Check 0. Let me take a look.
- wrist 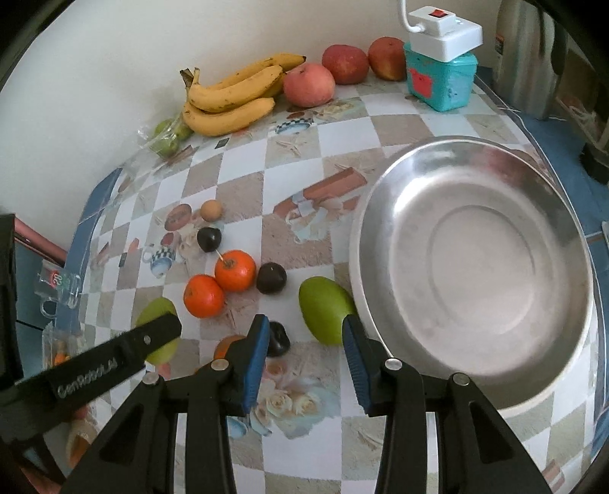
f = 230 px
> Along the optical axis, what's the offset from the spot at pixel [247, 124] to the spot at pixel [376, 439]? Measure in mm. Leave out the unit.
-168
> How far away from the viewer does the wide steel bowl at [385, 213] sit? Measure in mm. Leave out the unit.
180
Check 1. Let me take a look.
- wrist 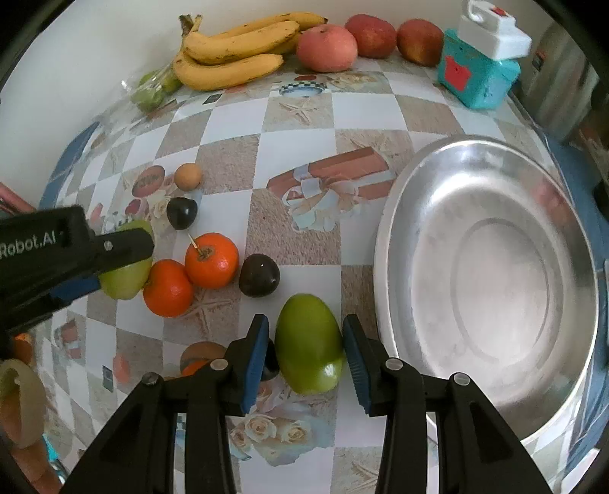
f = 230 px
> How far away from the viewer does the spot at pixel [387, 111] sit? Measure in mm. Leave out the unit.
183
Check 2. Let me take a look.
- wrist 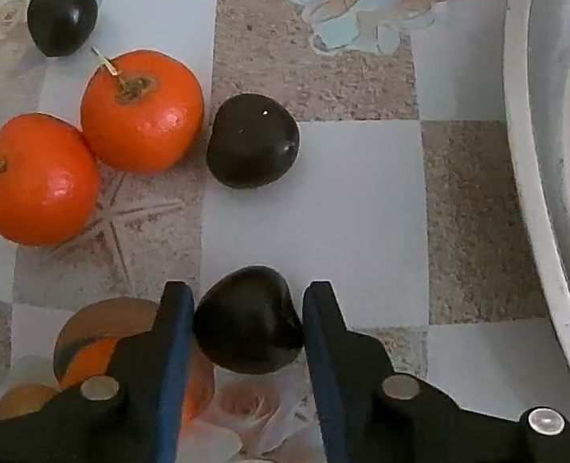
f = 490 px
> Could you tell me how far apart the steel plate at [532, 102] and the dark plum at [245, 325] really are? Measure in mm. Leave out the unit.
94
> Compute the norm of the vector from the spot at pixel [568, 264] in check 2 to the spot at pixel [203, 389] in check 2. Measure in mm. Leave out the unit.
114
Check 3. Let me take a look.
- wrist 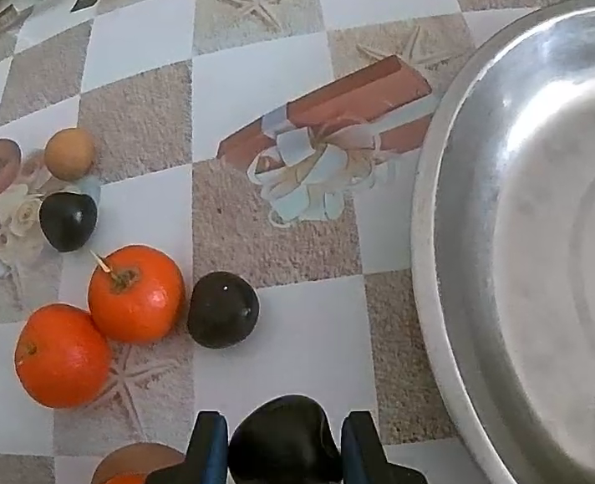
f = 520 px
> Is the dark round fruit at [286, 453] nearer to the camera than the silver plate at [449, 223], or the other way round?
dark round fruit
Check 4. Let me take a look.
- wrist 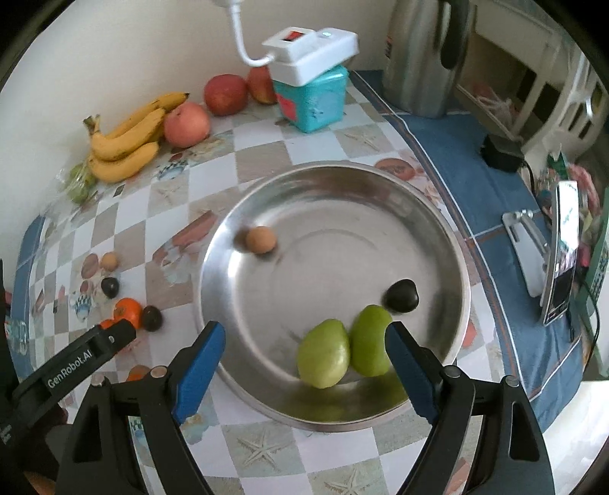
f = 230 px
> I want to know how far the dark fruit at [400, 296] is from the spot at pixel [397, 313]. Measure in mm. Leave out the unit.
21
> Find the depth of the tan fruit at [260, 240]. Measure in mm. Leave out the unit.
209
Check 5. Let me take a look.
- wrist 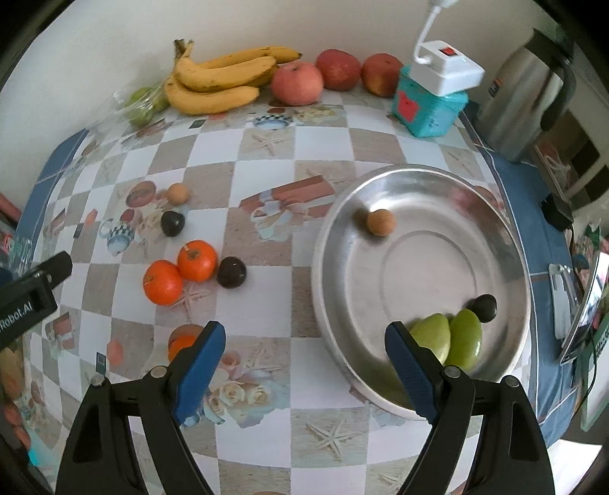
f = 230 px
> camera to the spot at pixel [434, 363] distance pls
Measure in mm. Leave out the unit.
73
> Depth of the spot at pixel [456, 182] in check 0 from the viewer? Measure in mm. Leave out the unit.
181
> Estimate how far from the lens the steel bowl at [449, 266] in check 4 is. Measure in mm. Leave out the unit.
180
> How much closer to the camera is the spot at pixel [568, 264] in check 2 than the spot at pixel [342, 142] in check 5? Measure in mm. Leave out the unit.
127
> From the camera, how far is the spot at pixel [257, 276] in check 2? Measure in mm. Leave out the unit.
123
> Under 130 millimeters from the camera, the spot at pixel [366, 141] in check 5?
nope
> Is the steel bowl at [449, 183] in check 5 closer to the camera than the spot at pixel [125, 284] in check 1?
nope
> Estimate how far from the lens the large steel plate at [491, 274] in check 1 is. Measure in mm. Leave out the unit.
132
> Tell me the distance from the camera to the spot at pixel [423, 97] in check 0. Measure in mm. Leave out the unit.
224
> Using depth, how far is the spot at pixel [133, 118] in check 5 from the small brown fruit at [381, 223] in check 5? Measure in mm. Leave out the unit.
423
